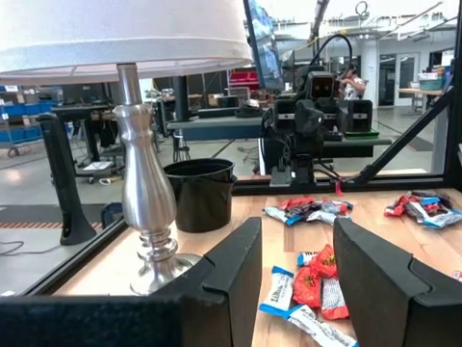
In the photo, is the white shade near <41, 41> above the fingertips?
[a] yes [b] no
[a]
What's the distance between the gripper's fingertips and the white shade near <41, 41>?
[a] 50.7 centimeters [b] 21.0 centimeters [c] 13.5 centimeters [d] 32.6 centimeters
[b]
